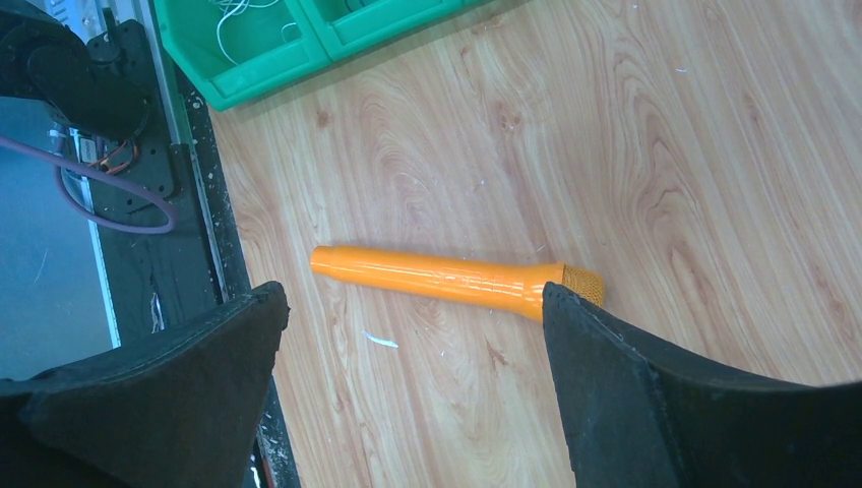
> Find the left/right offset of the orange toy microphone relative to the tips of the gripper. [centimeters] Roughly is fine. Spell it out.
five centimetres right
> If the end effector travels 20 centimetres straight along where it's pointed, does it stop short of the orange toy microphone? Reply YES or NO.
NO
> Is the green divided tray seen at (357,20) less than 10 centimetres away from the gripper tips or not? Reply YES or NO.
NO
